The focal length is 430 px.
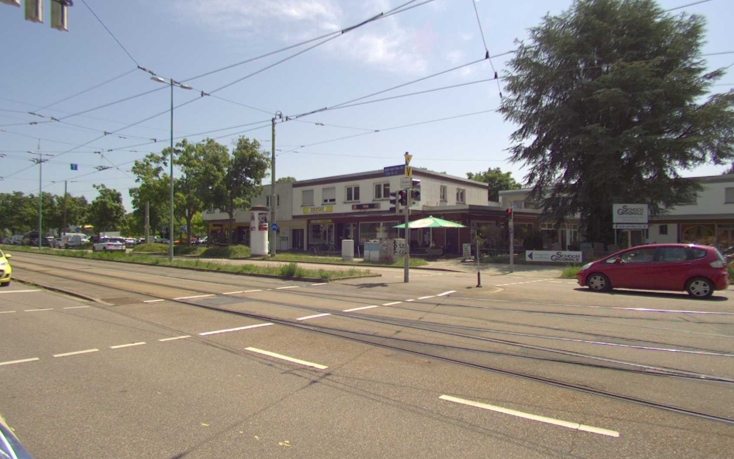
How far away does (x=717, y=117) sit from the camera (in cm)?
2558

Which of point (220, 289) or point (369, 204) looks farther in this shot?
point (369, 204)

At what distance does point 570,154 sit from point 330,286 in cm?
2477

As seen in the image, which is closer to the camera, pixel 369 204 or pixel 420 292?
pixel 420 292

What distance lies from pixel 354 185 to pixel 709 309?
29039mm

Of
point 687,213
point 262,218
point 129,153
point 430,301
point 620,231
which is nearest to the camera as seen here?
point 430,301

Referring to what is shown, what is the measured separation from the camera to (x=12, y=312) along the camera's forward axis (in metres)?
8.44

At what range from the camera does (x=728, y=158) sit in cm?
2672

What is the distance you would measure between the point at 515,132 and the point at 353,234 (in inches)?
661

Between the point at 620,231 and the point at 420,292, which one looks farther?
the point at 620,231

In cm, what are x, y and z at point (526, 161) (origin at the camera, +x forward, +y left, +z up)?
(3515, -1270, 532)

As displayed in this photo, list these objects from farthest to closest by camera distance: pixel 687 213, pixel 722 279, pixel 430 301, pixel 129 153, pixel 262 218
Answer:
pixel 687 213 > pixel 262 218 > pixel 129 153 > pixel 722 279 > pixel 430 301

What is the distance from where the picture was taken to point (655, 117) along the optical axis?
26.5 meters

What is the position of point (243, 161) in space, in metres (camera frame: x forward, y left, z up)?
(37.48, 10.84, 5.81)

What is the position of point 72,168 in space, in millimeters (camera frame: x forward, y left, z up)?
(23300, 16409, 3282)

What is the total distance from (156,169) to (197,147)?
24.7ft

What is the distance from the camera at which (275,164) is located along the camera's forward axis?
33851 millimetres

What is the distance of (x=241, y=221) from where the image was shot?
4813 cm

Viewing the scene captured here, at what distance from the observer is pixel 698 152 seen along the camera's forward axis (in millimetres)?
29418

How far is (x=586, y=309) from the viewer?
9.88 meters

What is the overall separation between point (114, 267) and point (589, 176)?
30132 millimetres

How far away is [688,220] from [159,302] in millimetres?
47128

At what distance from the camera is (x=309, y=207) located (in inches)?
1614
